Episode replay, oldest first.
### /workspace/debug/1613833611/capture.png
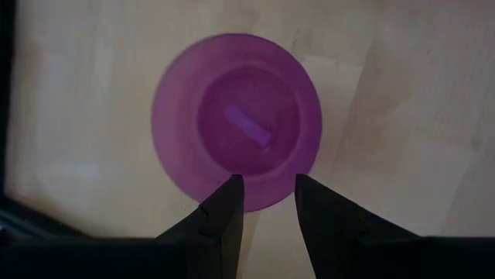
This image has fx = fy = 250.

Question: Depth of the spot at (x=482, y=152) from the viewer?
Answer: 0.174 m

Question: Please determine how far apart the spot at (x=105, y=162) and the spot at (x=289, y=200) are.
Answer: 0.191 m

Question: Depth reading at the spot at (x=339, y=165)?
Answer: 0.199 m

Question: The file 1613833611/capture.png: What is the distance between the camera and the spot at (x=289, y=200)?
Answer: 0.214 m

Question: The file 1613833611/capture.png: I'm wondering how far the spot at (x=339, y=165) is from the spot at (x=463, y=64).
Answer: 0.108 m

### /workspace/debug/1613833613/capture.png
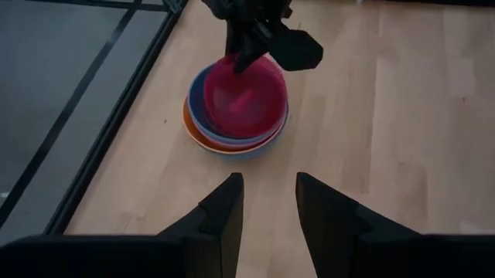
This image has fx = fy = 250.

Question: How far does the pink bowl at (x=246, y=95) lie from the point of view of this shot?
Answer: 0.384 m

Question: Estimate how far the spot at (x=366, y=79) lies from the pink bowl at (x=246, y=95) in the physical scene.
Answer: 0.275 m

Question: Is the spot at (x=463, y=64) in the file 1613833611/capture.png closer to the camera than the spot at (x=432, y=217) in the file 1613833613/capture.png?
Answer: yes

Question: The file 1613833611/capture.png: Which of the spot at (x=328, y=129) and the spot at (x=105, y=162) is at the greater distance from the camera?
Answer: the spot at (x=105, y=162)

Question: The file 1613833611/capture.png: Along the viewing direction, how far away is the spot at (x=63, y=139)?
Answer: 0.268 m

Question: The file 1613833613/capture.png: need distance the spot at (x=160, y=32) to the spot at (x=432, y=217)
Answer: 0.666 m

